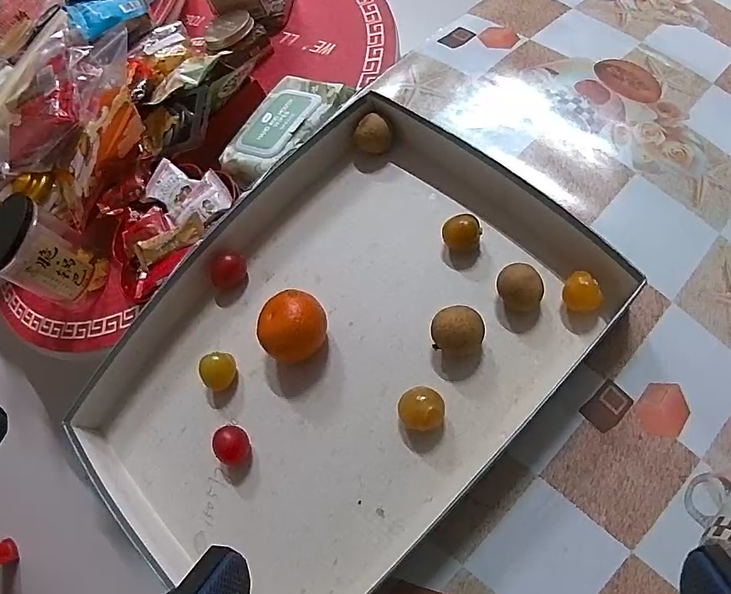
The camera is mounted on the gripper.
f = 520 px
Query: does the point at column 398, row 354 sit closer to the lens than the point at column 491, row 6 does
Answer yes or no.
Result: yes
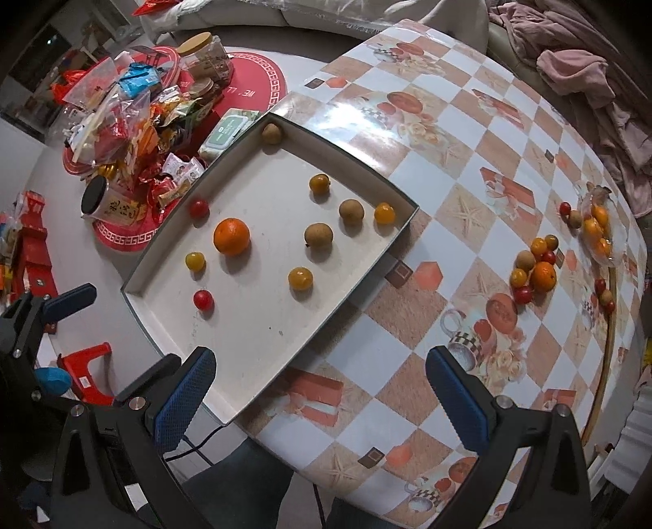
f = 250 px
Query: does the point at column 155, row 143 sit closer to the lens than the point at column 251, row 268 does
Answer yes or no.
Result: no
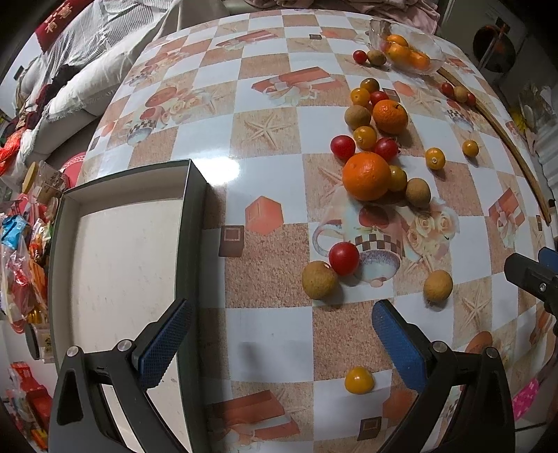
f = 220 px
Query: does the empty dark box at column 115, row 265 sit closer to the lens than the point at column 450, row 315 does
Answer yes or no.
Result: no
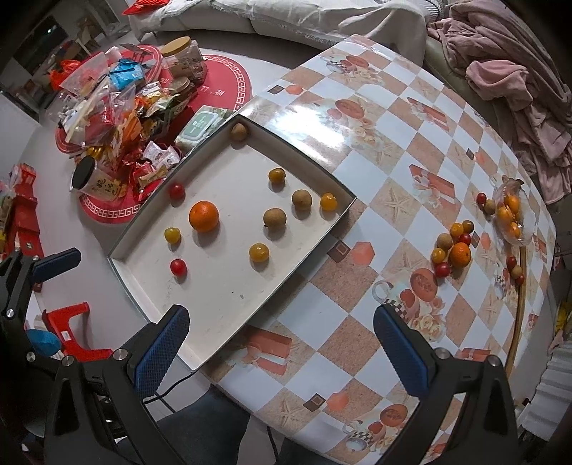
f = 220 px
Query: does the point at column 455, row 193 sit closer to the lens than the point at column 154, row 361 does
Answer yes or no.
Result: no
